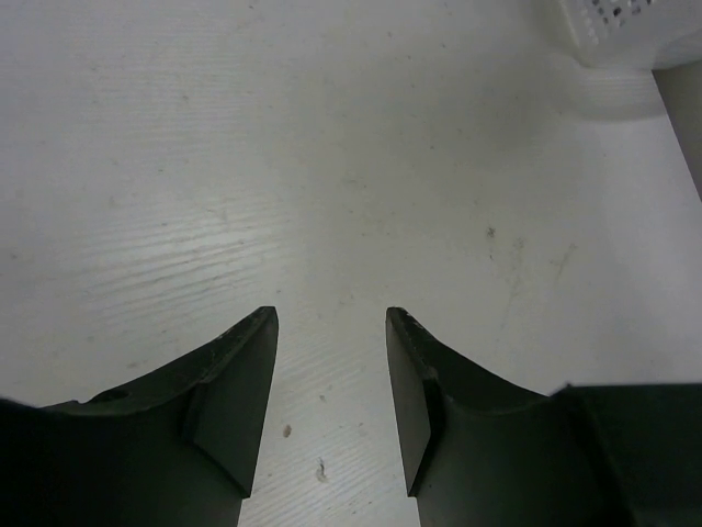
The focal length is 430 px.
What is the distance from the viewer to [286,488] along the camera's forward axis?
0.21 metres

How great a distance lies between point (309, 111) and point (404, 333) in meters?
0.18

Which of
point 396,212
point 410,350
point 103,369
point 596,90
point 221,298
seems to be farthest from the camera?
point 596,90

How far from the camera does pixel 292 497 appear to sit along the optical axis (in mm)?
206

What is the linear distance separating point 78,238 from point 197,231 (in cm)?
5.1

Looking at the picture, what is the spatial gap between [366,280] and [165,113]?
13.9 centimetres

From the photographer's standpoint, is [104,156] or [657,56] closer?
[104,156]

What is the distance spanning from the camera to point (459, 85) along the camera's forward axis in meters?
0.33

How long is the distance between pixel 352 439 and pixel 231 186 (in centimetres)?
14.8

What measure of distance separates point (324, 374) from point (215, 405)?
0.477ft

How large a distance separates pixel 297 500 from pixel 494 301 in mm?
183

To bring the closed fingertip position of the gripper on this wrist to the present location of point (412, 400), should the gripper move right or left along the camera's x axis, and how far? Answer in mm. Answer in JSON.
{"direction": "right", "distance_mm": 21}

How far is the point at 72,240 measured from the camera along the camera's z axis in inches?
7.18

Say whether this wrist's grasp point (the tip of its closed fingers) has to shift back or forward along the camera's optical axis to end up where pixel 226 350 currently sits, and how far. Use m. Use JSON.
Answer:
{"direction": "back", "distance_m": 0.048}

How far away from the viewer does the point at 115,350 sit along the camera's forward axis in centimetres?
18.2

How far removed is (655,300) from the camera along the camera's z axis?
411 millimetres

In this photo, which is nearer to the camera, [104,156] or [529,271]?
[104,156]

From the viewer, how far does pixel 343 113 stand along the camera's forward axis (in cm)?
26.8

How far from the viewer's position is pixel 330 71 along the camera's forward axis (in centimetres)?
27.0

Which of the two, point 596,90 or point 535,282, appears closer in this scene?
point 535,282

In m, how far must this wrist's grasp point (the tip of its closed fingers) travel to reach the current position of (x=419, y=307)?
0.13

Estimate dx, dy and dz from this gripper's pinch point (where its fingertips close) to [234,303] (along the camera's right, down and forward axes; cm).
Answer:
(-4.9, 0.0, 6.2)

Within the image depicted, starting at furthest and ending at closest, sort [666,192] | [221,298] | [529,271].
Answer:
1. [666,192]
2. [529,271]
3. [221,298]

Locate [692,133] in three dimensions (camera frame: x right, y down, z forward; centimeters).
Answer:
(44.6, -17.3, 53.9)

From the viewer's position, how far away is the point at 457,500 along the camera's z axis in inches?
2.69

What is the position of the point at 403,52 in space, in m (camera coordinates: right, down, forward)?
(0.043, -0.156, 0.306)

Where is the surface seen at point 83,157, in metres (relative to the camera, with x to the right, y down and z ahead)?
(-0.117, -0.051, 0.191)
